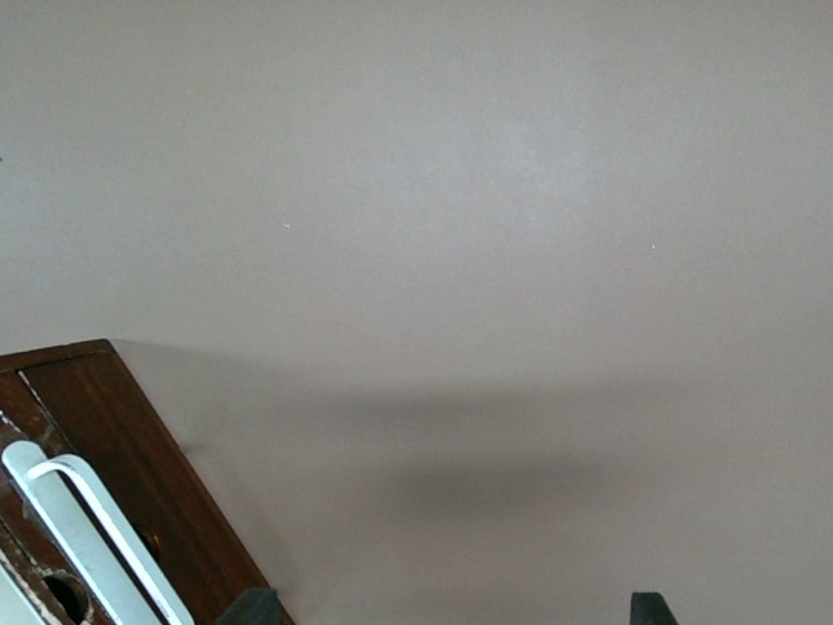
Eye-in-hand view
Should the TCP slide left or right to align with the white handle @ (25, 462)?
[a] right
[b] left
b
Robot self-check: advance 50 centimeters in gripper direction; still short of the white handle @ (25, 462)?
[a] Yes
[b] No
b
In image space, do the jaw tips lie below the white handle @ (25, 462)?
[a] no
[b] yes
b
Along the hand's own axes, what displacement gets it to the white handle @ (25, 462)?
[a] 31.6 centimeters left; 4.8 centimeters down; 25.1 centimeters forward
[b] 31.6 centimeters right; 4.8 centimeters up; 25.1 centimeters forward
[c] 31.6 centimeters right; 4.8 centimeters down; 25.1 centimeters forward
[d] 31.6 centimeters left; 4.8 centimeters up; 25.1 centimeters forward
a
